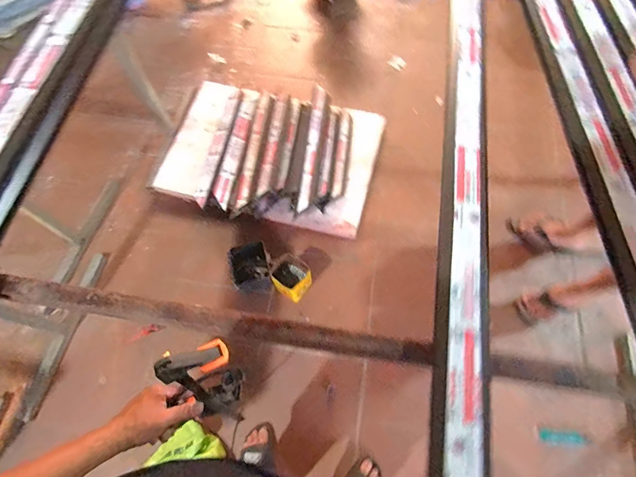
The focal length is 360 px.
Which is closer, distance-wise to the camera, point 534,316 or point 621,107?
point 621,107

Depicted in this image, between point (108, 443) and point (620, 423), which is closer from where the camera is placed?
point (108, 443)

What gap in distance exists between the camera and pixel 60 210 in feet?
5.281

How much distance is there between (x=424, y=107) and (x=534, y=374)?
1624 mm

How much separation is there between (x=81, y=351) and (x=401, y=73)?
2.018m

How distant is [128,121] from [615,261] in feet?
6.346

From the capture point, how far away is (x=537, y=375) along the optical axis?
0.585 m

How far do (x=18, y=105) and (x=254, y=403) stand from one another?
42.89 inches

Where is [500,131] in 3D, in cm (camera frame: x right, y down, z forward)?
(99.6, -58.5, 198.1)

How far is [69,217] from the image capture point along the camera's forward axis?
5.251 ft

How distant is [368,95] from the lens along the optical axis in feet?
6.426

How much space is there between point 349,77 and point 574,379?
1.811 meters

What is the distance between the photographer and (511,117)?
1953 mm

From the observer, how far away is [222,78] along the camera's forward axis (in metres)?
1.986

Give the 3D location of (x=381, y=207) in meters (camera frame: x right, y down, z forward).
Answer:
(0.303, -0.148, 1.722)

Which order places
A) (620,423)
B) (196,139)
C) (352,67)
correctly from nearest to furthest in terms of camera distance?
(620,423), (196,139), (352,67)

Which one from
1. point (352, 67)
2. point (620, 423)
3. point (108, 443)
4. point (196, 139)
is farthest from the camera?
point (352, 67)

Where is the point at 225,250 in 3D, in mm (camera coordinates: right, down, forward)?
(-405, 52, 1597)

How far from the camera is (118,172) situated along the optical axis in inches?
67.19

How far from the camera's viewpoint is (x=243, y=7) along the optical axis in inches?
85.77

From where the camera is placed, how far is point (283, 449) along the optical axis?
1230 millimetres

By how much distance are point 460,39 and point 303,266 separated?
35.60 inches

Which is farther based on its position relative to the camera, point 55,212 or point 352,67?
point 352,67
